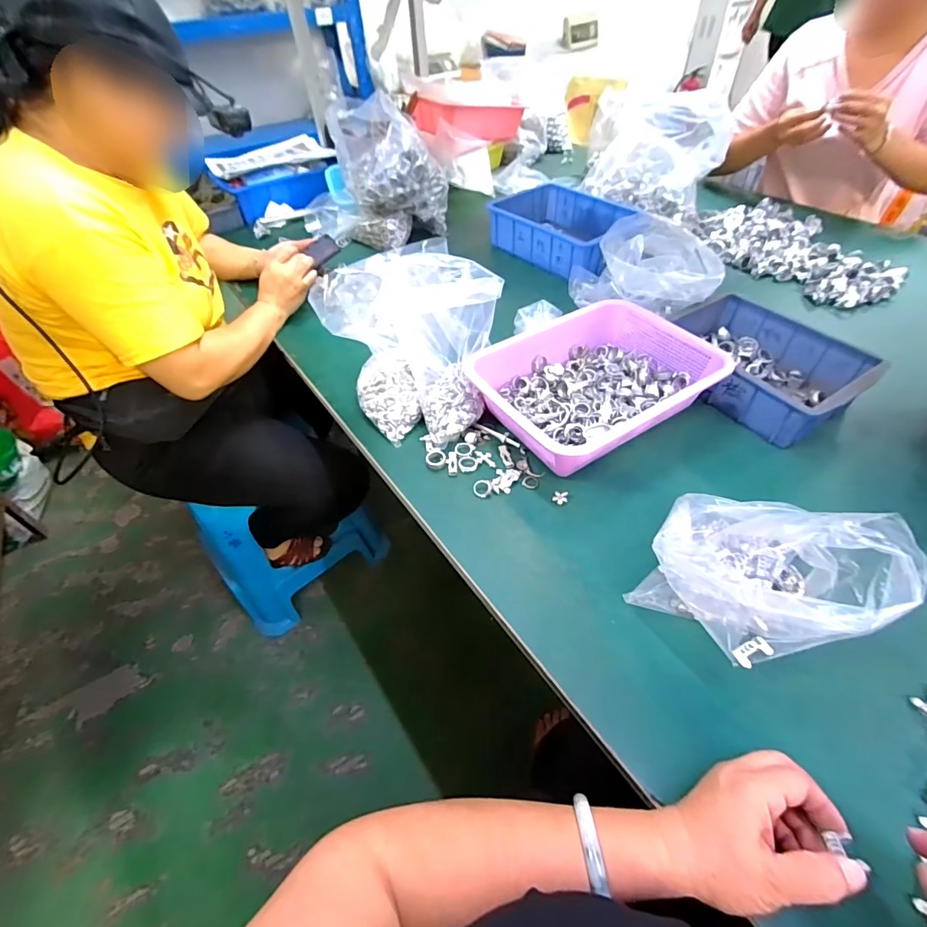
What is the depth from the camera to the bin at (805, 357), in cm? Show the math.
Edge pixels: (676, 319), (854, 399)
Actual size across the line of sight: about 28.0 cm
Apparent size = sqrt((854 - 676)^2 + (399 - 319)^2) = 195 px
Focal length: about 440 px
Depth = focal length * actual size / apparent size = 440 * 28.0 / 195 = 63.2 cm
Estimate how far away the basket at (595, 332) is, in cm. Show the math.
Edge pixels: (465, 373), (733, 364)
Actual size across the line of sight: about 36.7 cm
Apparent size = sqrt((733 - 465)^2 + (373 - 364)^2) = 268 px
Depth = focal length * actual size / apparent size = 440 * 36.7 / 268 = 60.3 cm
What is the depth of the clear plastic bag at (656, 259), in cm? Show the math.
Edge pixels: (572, 268), (719, 286)
Actual size across the line of sight: about 25.5 cm
Apparent size = sqrt((719 - 572)^2 + (286 - 268)^2) = 148 px
Depth = focal length * actual size / apparent size = 440 * 25.5 / 148 = 75.8 cm
